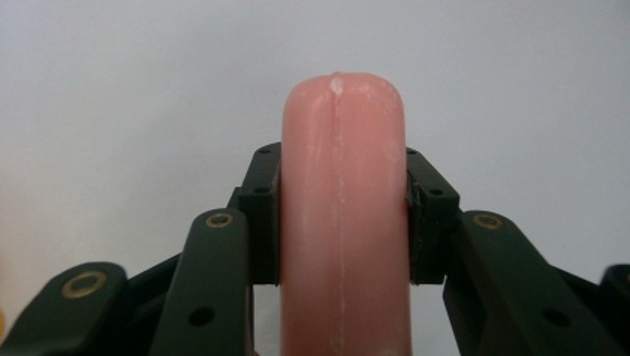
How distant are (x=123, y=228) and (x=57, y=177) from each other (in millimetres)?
45

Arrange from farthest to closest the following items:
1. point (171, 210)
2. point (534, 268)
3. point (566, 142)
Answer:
point (566, 142) > point (171, 210) > point (534, 268)

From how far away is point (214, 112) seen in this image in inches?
6.99

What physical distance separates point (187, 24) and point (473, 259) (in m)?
0.20

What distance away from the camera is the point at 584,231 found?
176mm

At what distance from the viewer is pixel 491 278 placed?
0.192ft

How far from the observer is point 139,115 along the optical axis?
17.5 centimetres

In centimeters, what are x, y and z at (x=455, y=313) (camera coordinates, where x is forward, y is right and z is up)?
(7.6, 3.3, -3.2)

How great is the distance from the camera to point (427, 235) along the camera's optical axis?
7.8 cm

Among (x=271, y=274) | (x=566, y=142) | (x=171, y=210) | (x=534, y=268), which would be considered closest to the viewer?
(x=534, y=268)

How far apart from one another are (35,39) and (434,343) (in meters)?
0.27

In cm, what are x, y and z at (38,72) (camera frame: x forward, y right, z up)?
(17.7, -15.3, 5.9)

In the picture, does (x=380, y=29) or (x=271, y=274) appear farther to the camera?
(x=380, y=29)

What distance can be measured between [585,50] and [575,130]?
0.185 feet

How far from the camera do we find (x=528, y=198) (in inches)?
7.02

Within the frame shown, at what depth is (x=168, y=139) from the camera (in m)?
0.17

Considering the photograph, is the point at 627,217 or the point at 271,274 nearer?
the point at 271,274

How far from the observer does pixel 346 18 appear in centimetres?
19.5

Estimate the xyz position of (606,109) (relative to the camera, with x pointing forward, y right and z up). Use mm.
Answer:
(194, 175, 41)

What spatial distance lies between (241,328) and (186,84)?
0.536ft

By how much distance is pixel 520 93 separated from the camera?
0.632 ft

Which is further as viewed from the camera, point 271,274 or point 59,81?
point 59,81

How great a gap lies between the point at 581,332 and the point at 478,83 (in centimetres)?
17.4
